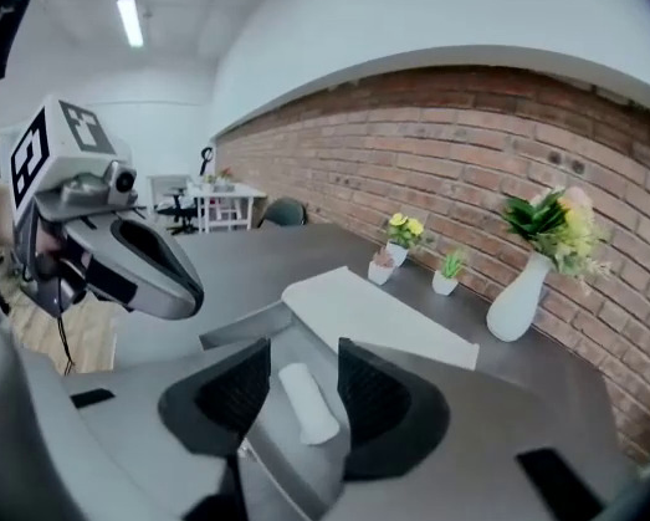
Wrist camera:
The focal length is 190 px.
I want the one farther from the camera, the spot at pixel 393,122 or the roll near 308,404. It's the spot at pixel 393,122.
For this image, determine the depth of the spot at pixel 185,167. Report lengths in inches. About 90.4 in from the camera.
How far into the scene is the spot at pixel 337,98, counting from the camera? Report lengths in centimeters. Maybe 71.4 cm.
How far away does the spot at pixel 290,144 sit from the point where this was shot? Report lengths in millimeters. 1048 mm or so.
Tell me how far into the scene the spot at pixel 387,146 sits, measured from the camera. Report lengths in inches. Around 24.3 in.
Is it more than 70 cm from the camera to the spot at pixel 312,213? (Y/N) Y
